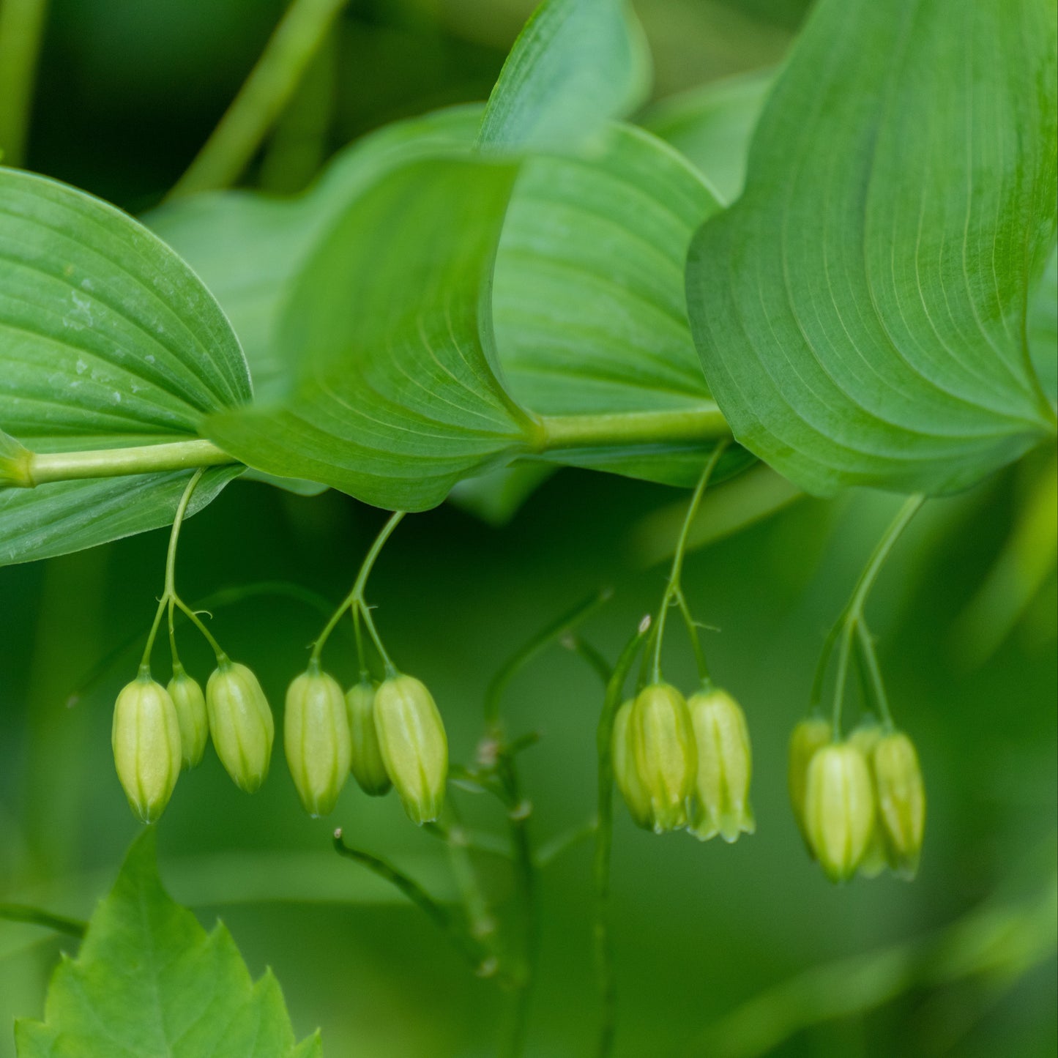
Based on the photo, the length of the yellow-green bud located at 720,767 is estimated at 2 centimeters.
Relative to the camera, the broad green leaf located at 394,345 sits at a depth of 15 centimeters.
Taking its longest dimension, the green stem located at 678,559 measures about 3 centimeters.
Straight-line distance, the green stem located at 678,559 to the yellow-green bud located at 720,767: 3 centimeters.
